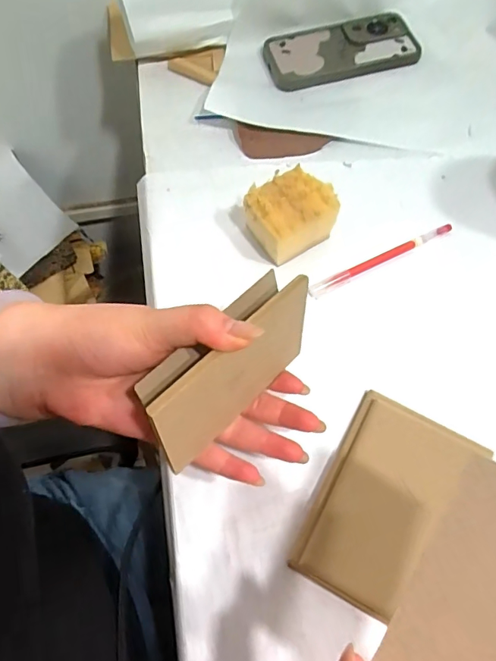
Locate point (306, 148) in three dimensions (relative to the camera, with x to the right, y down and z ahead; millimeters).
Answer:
(59, -182, 473)

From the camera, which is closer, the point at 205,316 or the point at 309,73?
the point at 205,316

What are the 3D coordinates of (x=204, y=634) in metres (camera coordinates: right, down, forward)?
(-0.027, 0.189, 0.294)

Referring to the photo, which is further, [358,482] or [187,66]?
[187,66]

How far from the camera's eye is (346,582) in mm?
291

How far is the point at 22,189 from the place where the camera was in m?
0.717

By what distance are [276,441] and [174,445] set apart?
6.8 centimetres

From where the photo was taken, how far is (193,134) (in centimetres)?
50.1

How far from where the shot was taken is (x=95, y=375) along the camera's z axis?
0.886 ft

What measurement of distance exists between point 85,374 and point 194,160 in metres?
0.287

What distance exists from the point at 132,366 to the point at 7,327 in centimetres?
7.7

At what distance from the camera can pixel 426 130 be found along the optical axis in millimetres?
478

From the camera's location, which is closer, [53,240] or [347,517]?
[347,517]

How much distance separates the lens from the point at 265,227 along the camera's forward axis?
393mm

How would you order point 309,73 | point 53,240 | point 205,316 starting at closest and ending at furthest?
point 205,316 < point 309,73 < point 53,240

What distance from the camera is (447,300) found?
405mm

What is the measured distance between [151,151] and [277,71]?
172 millimetres

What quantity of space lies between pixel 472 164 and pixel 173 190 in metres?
0.291

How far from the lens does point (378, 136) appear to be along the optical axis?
18.55 inches

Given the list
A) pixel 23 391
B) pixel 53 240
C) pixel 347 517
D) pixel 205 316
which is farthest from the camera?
pixel 53 240

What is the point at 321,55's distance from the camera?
1.716ft

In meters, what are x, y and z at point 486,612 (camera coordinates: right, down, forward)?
(0.092, 0.109, 0.182)

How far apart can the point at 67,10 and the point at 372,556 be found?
66.9cm
